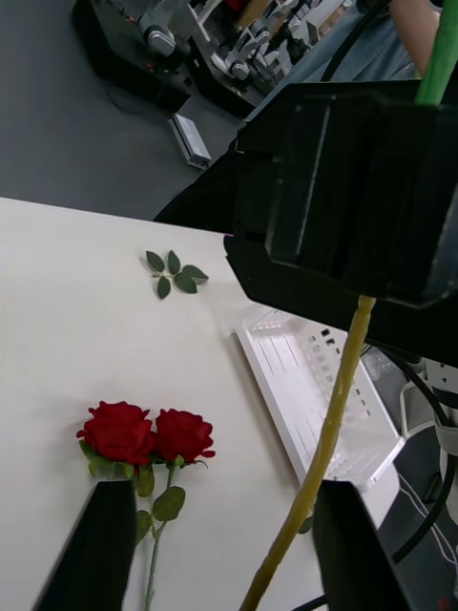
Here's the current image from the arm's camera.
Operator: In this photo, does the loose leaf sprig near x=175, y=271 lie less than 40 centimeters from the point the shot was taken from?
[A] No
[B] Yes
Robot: A
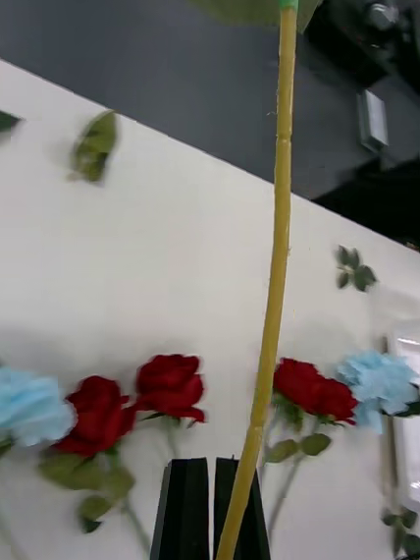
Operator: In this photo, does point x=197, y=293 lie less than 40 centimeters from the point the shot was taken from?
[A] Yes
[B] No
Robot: B
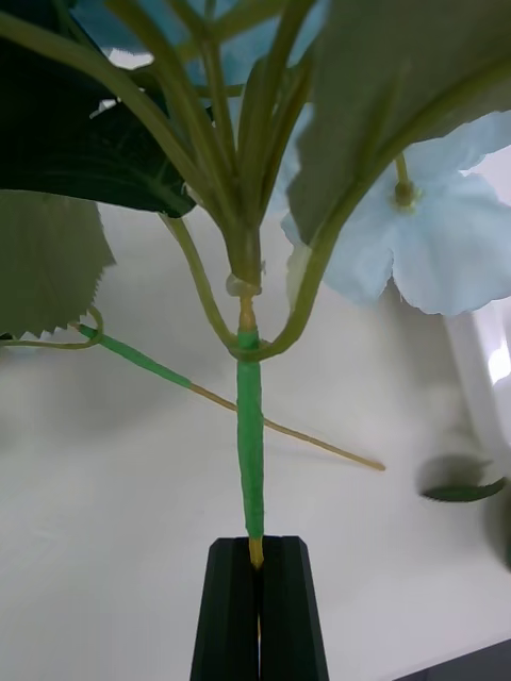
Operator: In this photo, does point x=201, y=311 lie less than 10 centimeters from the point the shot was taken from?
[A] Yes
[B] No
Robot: B
